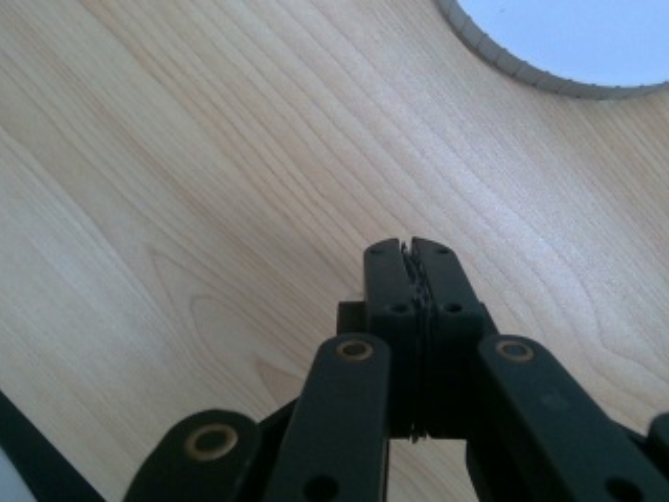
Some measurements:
<question>depth of the surface at <398, 42></question>
<answer>roughly 20.1 cm</answer>
<question>Estimate the distance from the camera to the surface at <402, 116>.</question>
<answer>roughly 20.2 cm</answer>
<question>Work out how far the surface at <607, 331> is from the camera's viewpoint.</question>
<answer>roughly 19.7 cm</answer>
<question>Please tell me the depth of the surface at <212, 47> as seen from the camera.</question>
<answer>roughly 20.9 cm</answer>
<question>what depth is the surface at <172, 61> at</question>
<answer>roughly 21.1 cm</answer>
<question>Estimate depth: the surface at <205, 348>.</question>
<answer>roughly 21.5 cm</answer>
